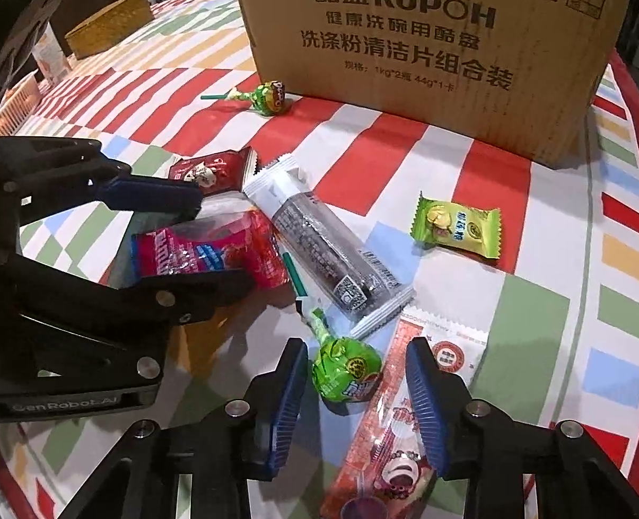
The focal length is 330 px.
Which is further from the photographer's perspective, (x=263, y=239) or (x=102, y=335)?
(x=263, y=239)

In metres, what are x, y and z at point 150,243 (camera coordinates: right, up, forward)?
(-0.079, 0.007, 0.138)

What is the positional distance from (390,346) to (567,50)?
16.3 centimetres

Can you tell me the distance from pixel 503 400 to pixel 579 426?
5.7 centimetres

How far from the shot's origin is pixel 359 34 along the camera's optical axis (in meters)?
0.156

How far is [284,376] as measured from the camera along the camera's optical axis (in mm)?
95

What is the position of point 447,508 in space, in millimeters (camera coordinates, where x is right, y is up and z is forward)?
(46, -98, 93)

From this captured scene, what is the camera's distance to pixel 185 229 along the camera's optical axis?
14.5 centimetres

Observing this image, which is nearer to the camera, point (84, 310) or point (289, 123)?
point (84, 310)

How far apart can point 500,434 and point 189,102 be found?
0.316 metres

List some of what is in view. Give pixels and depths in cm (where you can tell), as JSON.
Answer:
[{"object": "small yellow box", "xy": [111, 24]}, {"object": "round table", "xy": [511, 313], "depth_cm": 12.7}, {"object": "long red toy-candy packet", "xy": [384, 456], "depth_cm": 10.1}, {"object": "green lollipop", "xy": [344, 371], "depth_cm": 10.7}]

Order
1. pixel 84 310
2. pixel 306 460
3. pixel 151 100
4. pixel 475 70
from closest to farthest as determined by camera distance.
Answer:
pixel 84 310, pixel 306 460, pixel 475 70, pixel 151 100

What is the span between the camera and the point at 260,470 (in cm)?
6.4

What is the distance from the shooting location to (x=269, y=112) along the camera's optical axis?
0.710 ft

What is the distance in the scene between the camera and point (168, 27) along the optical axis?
1.468 ft

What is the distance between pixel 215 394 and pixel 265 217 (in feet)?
0.290

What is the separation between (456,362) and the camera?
0.116 meters

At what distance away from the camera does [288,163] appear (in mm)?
177
